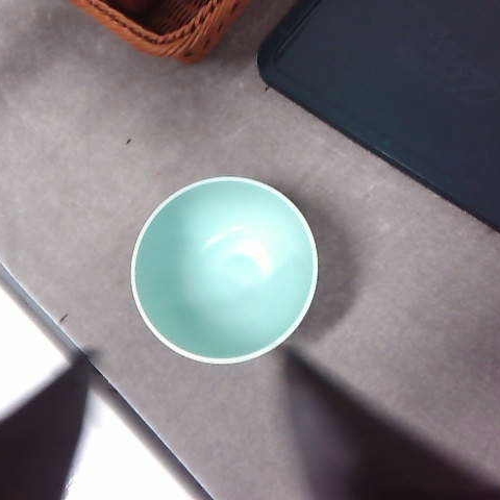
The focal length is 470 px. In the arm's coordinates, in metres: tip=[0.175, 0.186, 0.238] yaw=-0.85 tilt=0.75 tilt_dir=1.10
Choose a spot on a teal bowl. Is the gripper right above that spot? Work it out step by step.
Teal bowl: at (224, 265)
Spot straight below the gripper: (288, 388)
Error right in the picture ≈ -0.040 m
Error up in the picture ≈ 0.086 m
Picture right, in the arm's axes = (cos(yaw), sin(yaw)) = (cos(-0.85), sin(-0.85)) = (0.660, -0.751)
Picture up, in the arm's axes = (-sin(yaw), cos(yaw)) = (0.751, 0.660)
Move = error right × picture right + error up × picture up = -0.040 × (0.660, -0.751) + 0.086 × (0.751, 0.660) = (0.038, 0.087) m
Goal = tip + move = (0.175, 0.186) + (0.038, 0.087) = (0.213, 0.273) m
Distance to move = √(0.038² + 0.087²) = 0.095 m
Lined up (within 0.02 m)? 0.095 ≥ 0.02, so no
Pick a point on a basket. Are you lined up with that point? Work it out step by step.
Basket: at (180, 30)
Spot straight below the gripper: (288, 388)
Error right in the picture ≈ -0.052 m
Error up in the picture ≈ 0.241 m
Picture right, in the arm's axes = (cos(yaw), sin(yaw)) = (cos(-0.85), sin(-0.85)) = (0.660, -0.751)
Picture up, in the arm's axes = (-sin(yaw), cos(yaw)) = (0.751, 0.660)
Move = error right × picture right + error up × picture up = -0.052 × (0.660, -0.751) + 0.241 × (0.751, 0.660) = (0.147, 0.198) m
Goal = tip + move = (0.175, 0.186) + (0.147, 0.198) = (0.322, 0.384) m
Distance to move = √(0.147² + 0.198²) = 0.247 m
Lined up (within 0.02 m)? 0.247 ≥ 0.02, so no
